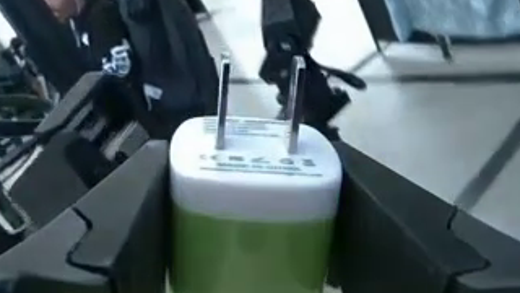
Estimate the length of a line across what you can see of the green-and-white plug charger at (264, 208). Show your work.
True size: about 2.8 cm
Edges: (171, 206), (336, 211)
Apparent size = sqrt((336 - 171)^2 + (211 - 206)^2) = 165 px
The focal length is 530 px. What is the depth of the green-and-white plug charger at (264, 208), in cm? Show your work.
Depth = focal length * true size / apparent size = 530 * 2.8 / 165 = 9.0 cm
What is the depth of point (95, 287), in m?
0.056
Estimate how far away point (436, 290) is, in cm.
6.2
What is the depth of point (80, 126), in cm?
17.4
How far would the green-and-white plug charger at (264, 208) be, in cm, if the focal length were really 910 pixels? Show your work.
Depth = focal length * true size / apparent size = 910 * 2.8 / 165 = 15.4 cm
